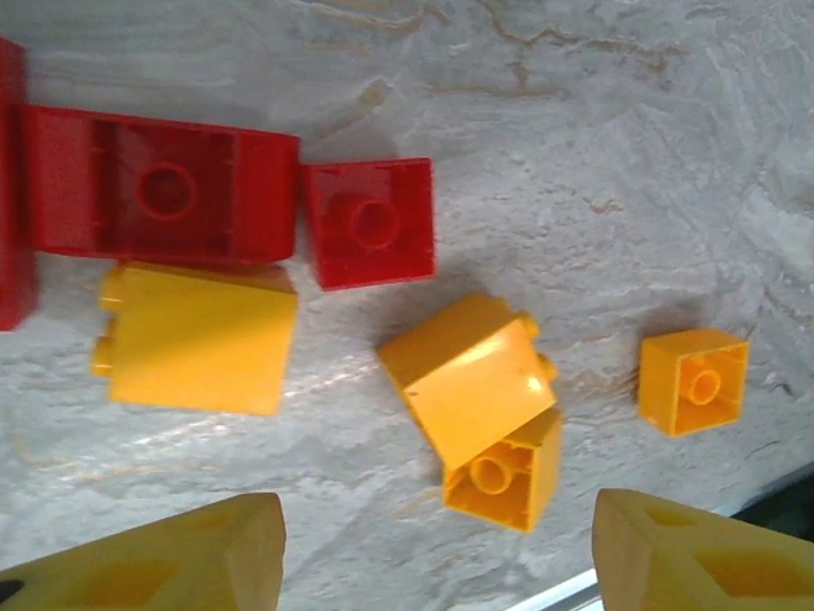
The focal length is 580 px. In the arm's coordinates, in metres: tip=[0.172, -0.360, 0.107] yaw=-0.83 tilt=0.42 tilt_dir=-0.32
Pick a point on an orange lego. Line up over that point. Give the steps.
Orange lego: at (691, 372)
Going straight down, the gripper lands at: (328, 354)
Error right in the picture ≈ 0.126 m
Error up in the picture ≈ -0.016 m
Picture right, in the arm's axes = (cos(yaw), sin(yaw)) = (cos(-0.83), sin(-0.83)) = (0.675, -0.738)
Picture up, in the arm's axes = (-sin(yaw), cos(yaw)) = (0.738, 0.675)
Move = error right × picture right + error up × picture up = 0.126 × (0.675, -0.738) + (-0.016) × (0.738, 0.675) = (0.073, -0.104) m
Goal = tip + move = (0.172, -0.360) + (0.073, -0.104) = (0.245, -0.464) m
Length of the move = √(0.073² + (-0.104)²) = 0.127 m
Already lined up (within 0.02 m)? 0.127 ≥ 0.02, so no
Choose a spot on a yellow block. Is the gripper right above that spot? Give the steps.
Yellow block: at (198, 339)
Going straight down, the gripper lands at: (328, 354)
Error right in the picture ≈ -0.035 m
Error up in the picture ≈ 0.018 m
Picture right, in the arm's axes = (cos(yaw), sin(yaw)) = (cos(-0.83), sin(-0.83)) = (0.675, -0.738)
Picture up, in the arm's axes = (-sin(yaw), cos(yaw)) = (0.738, 0.675)
Move = error right × picture right + error up × picture up = -0.035 × (0.675, -0.738) + 0.018 × (0.738, 0.675) = (-0.010, 0.038) m
Goal = tip + move = (0.172, -0.360) + (-0.010, 0.038) = (0.162, -0.322) m
Length of the move = √((-0.010)² + 0.038²) = 0.039 m
Lined up (within 0.02 m)? 0.039 ≥ 0.02, so no
